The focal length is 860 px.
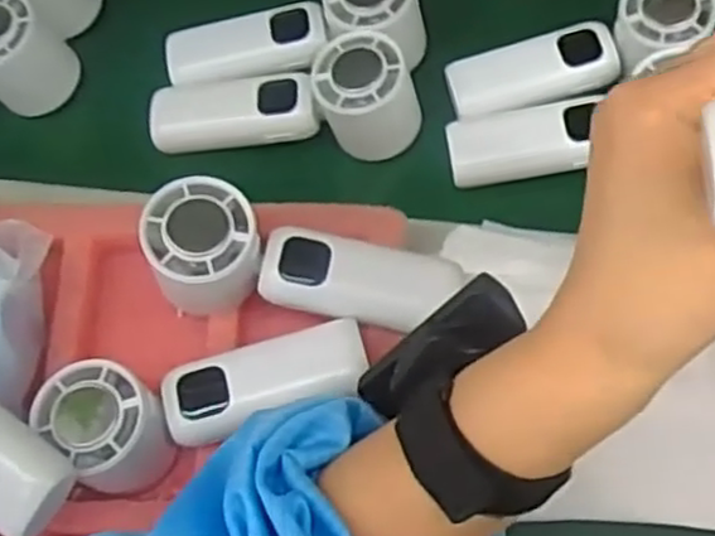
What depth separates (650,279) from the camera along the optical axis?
24.7 cm

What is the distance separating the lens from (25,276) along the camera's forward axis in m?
0.444

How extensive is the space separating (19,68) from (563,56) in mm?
317

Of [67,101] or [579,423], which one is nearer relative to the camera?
[579,423]

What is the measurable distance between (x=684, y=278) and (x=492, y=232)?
234 mm

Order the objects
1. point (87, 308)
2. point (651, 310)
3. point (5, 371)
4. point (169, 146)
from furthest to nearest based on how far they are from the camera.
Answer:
1. point (169, 146)
2. point (87, 308)
3. point (5, 371)
4. point (651, 310)

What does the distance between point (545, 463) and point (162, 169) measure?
399 millimetres

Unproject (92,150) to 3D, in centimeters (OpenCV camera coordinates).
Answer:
(-17.0, -7.5, 56.2)

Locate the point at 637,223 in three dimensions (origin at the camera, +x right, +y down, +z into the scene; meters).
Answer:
(0.081, -0.013, 0.248)

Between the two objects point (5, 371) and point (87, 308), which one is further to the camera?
point (87, 308)

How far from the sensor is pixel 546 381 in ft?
0.879

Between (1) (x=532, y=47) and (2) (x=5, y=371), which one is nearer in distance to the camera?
(2) (x=5, y=371)

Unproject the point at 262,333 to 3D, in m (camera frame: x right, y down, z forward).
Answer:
(-0.050, 0.035, 0.459)

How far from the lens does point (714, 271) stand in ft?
0.791

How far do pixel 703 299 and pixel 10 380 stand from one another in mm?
323

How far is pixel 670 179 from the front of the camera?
242 millimetres

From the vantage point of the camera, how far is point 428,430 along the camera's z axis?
29.5 centimetres

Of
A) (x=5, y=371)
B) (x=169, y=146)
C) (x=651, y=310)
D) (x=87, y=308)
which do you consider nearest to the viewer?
(x=651, y=310)

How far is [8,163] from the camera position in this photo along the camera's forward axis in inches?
20.23

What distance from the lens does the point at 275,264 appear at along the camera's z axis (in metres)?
0.419

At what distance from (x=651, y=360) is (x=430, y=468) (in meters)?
0.085

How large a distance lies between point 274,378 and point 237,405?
0.158ft

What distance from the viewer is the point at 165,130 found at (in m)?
0.511
